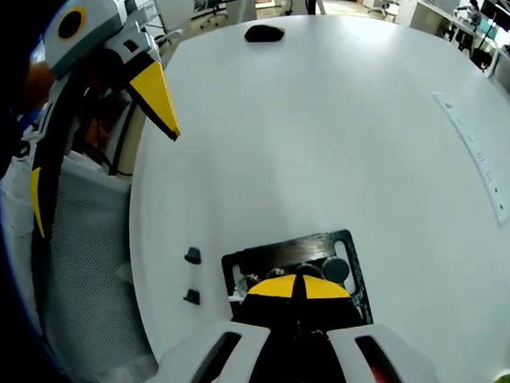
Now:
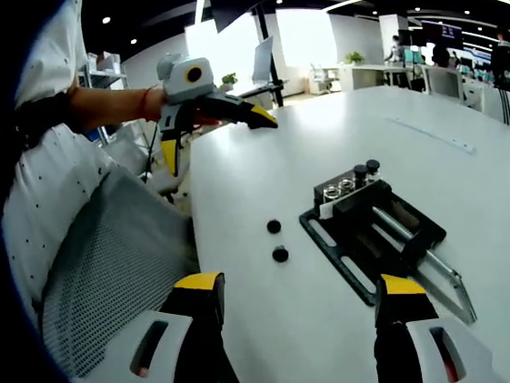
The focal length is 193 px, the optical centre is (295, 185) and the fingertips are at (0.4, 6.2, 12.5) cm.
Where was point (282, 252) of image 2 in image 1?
[195, 295]
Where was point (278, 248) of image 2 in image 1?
[194, 289]
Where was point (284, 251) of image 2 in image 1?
[197, 294]
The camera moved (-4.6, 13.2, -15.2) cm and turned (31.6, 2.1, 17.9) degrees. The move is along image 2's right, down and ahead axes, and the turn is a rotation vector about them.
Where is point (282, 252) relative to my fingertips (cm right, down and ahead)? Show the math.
Match in image 1: (195, 295)
Lens distortion: too large to triangulate
Estimated depth ~ 21.0 cm
Right of the camera ~ -1.5 cm
Down from the camera ~ 7.6 cm
From the fingertips = (right, down, depth) - fingertips = (-1.5, 7.6, 21.0) - (0.4, 6.2, 12.5) = (-1.9, 1.4, 8.5) cm
Would the fingertips close on that exact spot? no
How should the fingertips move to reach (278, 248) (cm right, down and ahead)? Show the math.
Match in image 1: (194, 289)
Lens distortion: too large to triangulate
Estimated depth ~ 21.2 cm
Right of the camera ~ -1.9 cm
Down from the camera ~ 7.2 cm
From the fingertips = (right, down, depth) - fingertips = (-1.9, 7.2, 21.2) - (0.4, 6.2, 12.5) = (-2.3, 1.0, 8.7) cm
Would the fingertips close on that exact spot? no
